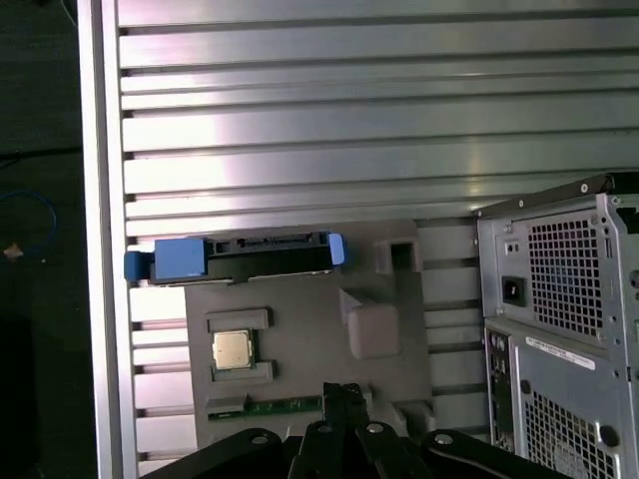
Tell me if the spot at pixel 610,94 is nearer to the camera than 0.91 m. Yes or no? Yes
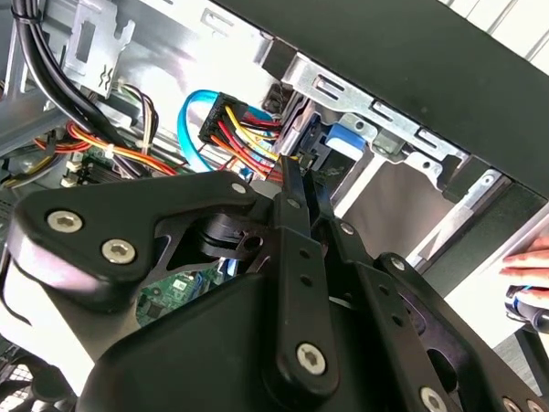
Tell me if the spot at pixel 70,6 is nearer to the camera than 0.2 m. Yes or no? No
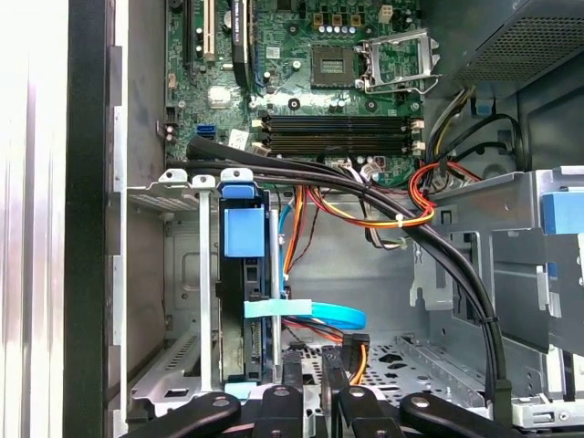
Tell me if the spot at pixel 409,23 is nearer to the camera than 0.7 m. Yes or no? Yes
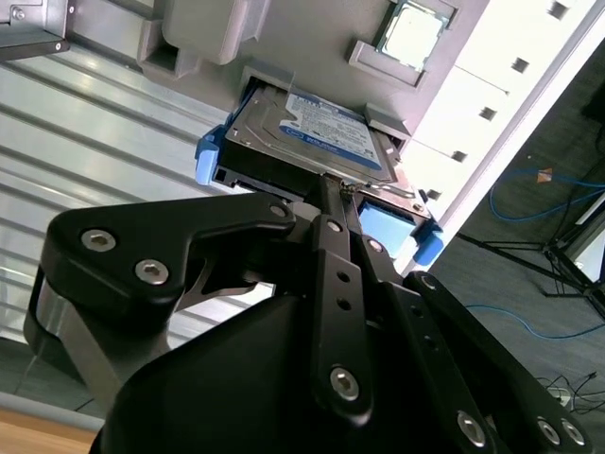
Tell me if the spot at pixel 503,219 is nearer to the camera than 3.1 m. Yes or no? Yes
